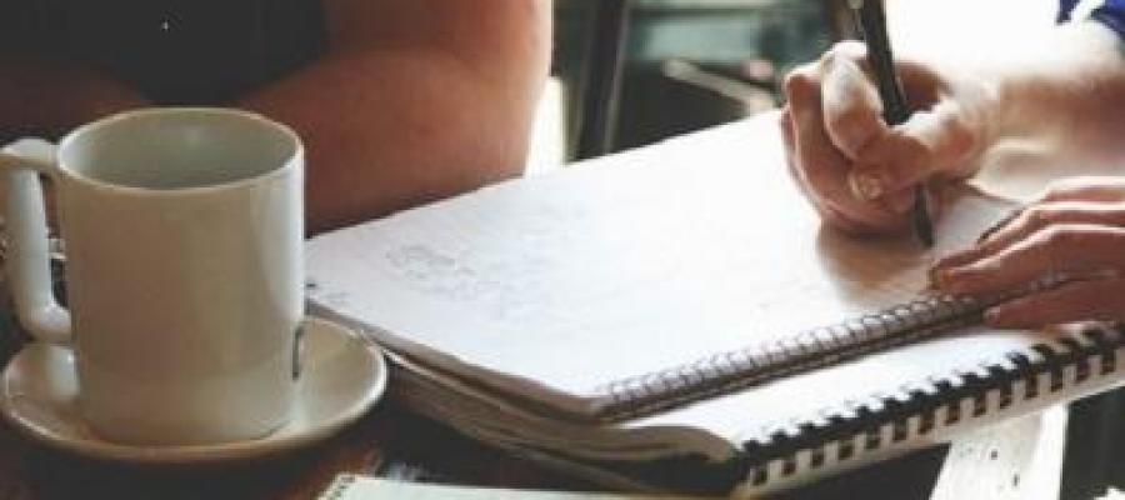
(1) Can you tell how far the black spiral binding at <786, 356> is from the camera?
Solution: About 101.9cm
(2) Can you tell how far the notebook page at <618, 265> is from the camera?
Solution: About 110.6cm
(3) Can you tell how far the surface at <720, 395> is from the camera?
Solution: About 99.6cm
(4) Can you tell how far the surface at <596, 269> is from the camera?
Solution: About 110.1cm
